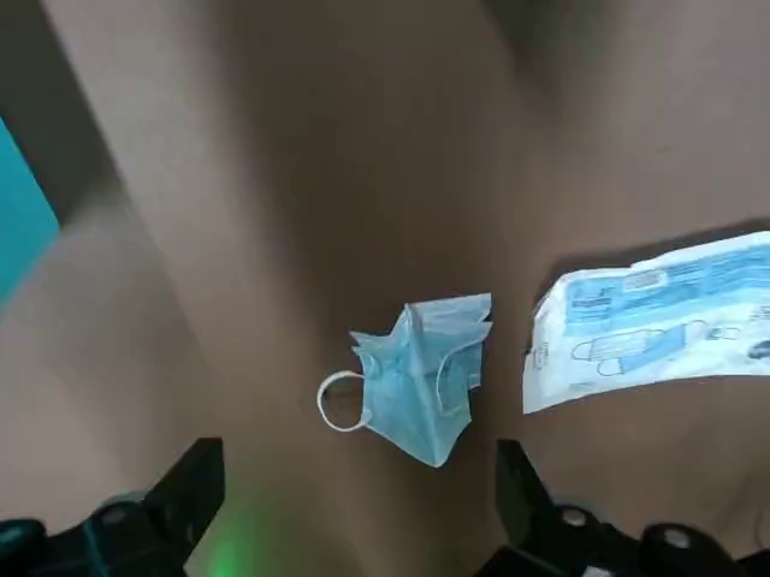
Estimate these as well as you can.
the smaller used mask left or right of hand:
Right.
